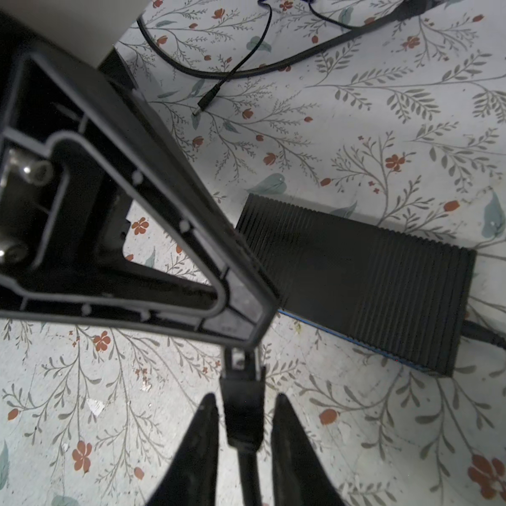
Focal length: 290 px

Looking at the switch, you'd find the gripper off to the left in this shot.
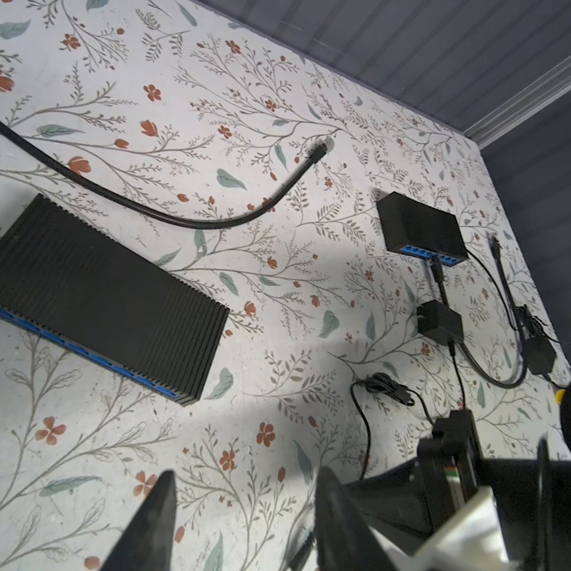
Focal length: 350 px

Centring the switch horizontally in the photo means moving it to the right.
